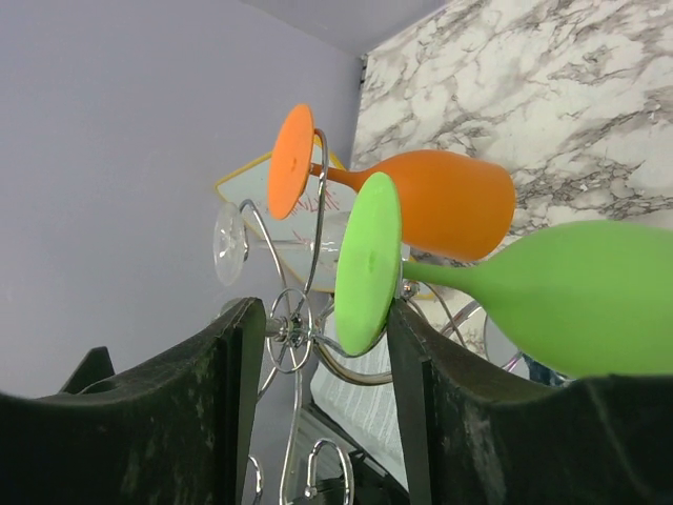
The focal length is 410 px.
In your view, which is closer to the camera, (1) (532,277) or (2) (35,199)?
(1) (532,277)

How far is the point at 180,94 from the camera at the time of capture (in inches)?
27.26

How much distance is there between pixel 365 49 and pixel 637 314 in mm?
839

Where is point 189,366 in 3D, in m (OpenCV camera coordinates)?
(-0.031, 0.023, 0.085)

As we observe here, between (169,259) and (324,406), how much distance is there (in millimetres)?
387

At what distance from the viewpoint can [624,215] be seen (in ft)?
1.323

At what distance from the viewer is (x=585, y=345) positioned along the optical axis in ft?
0.457

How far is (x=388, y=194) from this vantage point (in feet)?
0.577

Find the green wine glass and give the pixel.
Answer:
[548, 294]

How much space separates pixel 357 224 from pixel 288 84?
68.6 centimetres

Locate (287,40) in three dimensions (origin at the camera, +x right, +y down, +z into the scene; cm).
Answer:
(-10.1, -41.6, 79.3)

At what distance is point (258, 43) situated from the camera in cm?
76.2

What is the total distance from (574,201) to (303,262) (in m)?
0.444

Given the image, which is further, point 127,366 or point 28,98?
point 127,366

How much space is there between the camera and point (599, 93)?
0.439 metres

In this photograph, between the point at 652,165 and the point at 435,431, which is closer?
the point at 435,431

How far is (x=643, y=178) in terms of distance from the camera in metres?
0.395

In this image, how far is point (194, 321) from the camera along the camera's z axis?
727 mm
